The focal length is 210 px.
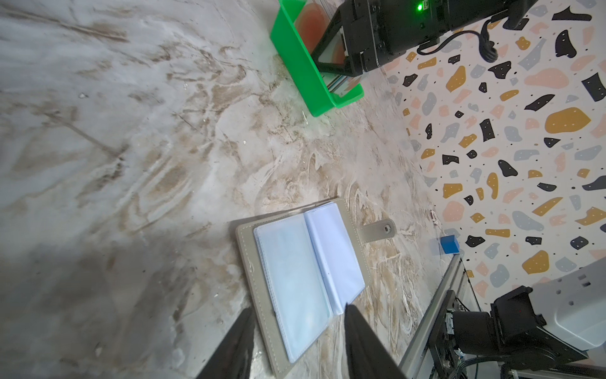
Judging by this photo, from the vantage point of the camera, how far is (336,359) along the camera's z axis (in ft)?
0.642

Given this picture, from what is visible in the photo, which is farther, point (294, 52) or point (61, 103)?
point (294, 52)

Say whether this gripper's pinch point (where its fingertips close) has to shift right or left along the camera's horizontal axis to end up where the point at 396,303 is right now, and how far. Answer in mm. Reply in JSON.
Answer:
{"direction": "right", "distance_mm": 136}

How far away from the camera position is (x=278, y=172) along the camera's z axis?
0.697 ft

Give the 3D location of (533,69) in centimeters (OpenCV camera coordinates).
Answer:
(56.6, -29.4, 51.7)

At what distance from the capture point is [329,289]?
20.3 centimetres

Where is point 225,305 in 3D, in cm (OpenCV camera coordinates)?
(-4.9, 6.6, 14.3)

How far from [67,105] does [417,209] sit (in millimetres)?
541

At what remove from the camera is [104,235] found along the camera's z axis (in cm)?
11.1

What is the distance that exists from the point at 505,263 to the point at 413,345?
19.36 inches

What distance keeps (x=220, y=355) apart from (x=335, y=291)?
153mm

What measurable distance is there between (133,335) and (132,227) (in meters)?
0.052

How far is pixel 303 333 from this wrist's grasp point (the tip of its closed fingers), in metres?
0.092

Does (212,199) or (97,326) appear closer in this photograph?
(97,326)

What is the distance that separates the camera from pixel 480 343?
337mm

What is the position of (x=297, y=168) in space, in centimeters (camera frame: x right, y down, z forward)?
(-0.2, -3.1, 23.4)

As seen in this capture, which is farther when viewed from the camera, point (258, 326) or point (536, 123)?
point (536, 123)

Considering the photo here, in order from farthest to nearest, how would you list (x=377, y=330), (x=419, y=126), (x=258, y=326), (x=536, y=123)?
(x=419, y=126), (x=536, y=123), (x=377, y=330), (x=258, y=326)

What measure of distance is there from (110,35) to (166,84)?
1.50 inches

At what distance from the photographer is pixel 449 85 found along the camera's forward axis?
0.622 m

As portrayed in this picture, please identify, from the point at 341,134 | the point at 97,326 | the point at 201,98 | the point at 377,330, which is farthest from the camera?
the point at 341,134

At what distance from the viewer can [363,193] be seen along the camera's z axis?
32.4cm

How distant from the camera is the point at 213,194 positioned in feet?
0.522

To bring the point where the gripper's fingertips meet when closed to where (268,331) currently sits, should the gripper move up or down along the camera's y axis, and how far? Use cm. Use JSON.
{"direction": "down", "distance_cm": 3.9}

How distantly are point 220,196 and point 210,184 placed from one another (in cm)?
1.1

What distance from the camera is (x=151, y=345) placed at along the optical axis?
111 mm

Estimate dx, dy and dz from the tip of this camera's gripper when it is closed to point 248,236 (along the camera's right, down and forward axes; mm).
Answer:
(-37, -24, 65)
